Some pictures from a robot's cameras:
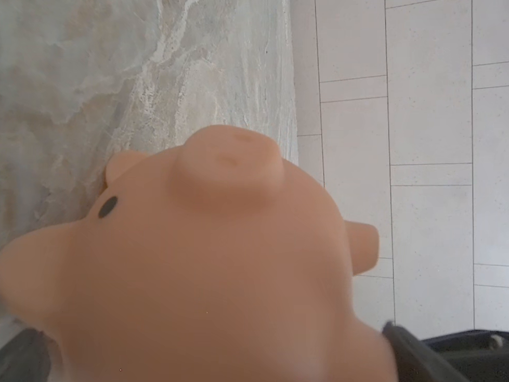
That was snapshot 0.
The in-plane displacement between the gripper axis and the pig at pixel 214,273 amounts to 0.1 centimetres right and 3.0 centimetres up.
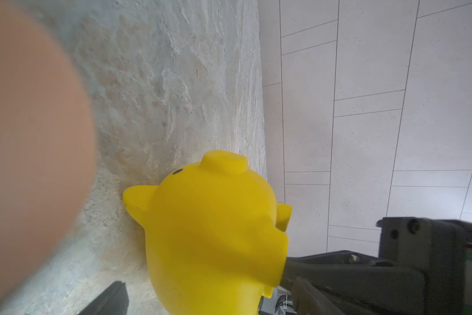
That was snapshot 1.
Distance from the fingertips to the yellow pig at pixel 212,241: 2.0 centimetres.
